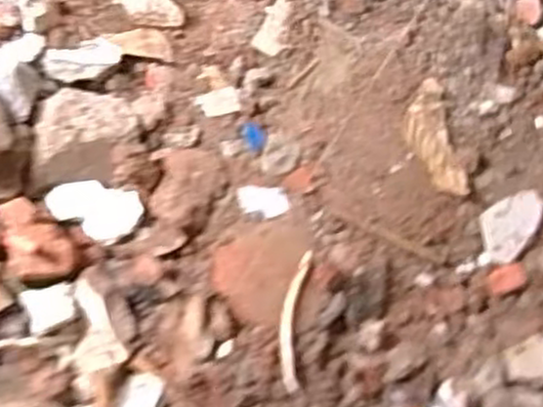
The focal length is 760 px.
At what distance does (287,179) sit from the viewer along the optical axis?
65.0cm

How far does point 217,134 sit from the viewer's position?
2.120ft

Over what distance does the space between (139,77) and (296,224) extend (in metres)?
0.192

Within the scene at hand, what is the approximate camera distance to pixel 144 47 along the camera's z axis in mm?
665

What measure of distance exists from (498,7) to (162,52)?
1.012 ft

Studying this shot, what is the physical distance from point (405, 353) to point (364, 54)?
264 mm

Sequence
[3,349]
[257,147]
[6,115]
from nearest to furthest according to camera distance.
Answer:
[3,349] < [6,115] < [257,147]

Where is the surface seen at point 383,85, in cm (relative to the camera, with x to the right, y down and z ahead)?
(9.6, -10.4, 68.8)

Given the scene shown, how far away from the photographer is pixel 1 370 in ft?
1.769

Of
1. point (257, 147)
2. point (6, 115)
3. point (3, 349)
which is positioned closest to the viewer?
point (3, 349)

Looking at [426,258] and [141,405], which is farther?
[426,258]

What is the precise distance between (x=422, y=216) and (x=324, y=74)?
14.9 centimetres

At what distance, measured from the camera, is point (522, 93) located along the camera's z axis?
2.311 feet

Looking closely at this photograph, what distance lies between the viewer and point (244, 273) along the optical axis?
60.9 centimetres

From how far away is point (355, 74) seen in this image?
689 millimetres

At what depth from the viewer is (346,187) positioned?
2.169 feet

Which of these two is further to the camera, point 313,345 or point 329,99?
point 329,99

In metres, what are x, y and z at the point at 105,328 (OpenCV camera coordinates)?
(-0.125, 0.094, 0.567)

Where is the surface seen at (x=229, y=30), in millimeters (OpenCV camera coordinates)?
(-38, -158, 697)

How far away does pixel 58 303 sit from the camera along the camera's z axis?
1.855 feet

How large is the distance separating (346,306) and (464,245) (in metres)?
0.115

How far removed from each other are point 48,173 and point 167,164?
9.8cm
